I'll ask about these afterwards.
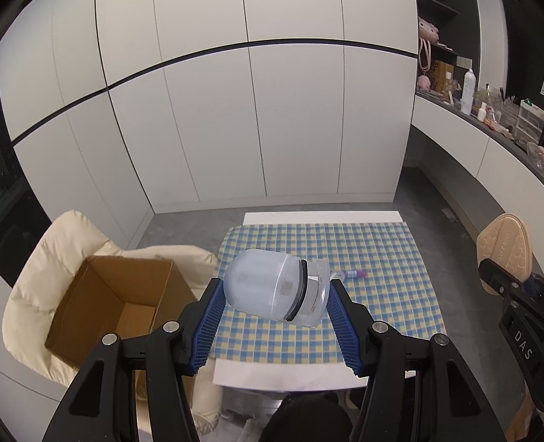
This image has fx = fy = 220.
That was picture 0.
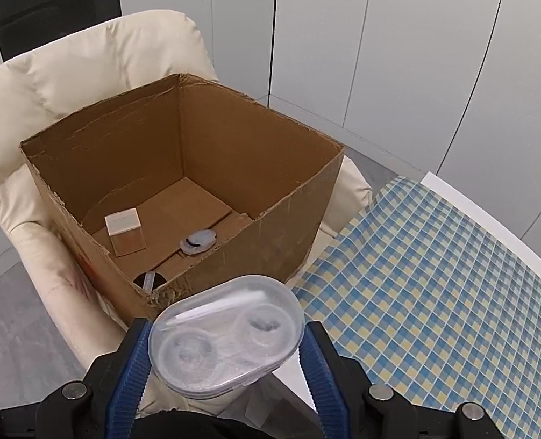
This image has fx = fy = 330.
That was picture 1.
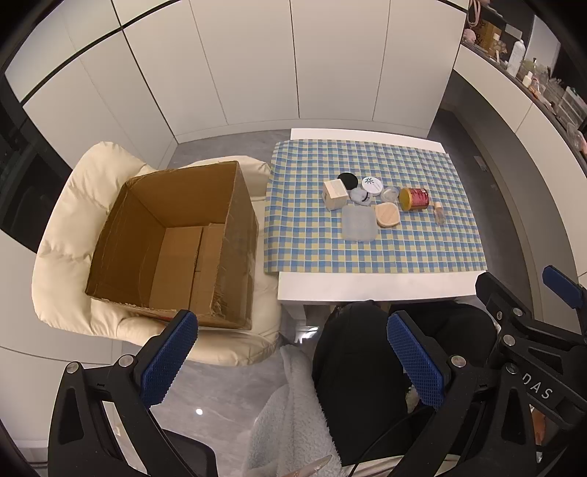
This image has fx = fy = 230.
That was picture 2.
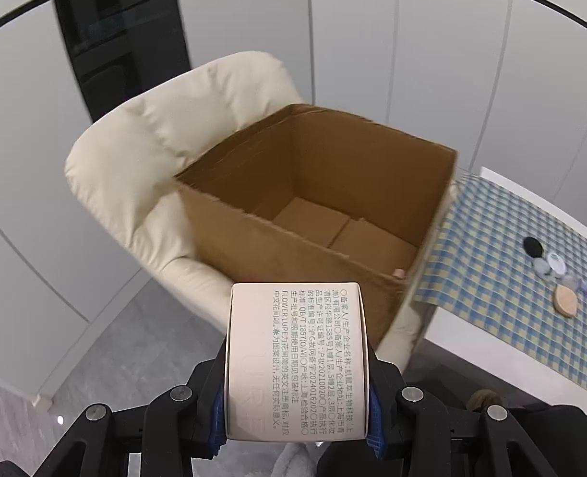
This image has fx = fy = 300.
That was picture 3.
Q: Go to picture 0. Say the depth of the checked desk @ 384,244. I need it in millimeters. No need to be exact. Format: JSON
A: {"result_mm": 612}
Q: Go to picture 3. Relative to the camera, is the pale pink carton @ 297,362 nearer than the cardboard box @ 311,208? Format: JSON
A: {"result": true}
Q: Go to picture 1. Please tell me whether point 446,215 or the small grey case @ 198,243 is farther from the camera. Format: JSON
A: {"result": "point 446,215"}
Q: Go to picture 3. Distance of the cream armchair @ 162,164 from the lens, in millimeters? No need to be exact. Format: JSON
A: {"result_mm": 439}
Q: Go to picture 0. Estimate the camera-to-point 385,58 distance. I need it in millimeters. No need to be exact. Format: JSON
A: {"result_mm": 822}
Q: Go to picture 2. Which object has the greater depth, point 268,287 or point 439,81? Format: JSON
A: {"result": "point 439,81"}
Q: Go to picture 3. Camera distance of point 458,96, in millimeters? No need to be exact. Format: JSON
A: {"result_mm": 1064}
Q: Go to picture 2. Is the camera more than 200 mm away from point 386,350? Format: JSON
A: {"result": true}
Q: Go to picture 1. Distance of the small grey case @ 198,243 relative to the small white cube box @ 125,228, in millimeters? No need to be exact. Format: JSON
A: {"result_mm": 115}
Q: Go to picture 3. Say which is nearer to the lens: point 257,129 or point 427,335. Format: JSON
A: {"result": "point 427,335"}
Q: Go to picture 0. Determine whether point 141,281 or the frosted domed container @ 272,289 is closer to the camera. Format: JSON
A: {"result": "frosted domed container @ 272,289"}
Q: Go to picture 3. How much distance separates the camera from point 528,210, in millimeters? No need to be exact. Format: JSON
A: {"result_mm": 550}
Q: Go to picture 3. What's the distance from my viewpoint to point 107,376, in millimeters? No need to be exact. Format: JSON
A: {"result_mm": 783}
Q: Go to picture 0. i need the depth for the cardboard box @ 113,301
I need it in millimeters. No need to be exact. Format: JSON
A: {"result_mm": 509}
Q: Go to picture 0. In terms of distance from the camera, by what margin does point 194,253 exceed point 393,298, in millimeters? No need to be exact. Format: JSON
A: {"result_mm": 90}
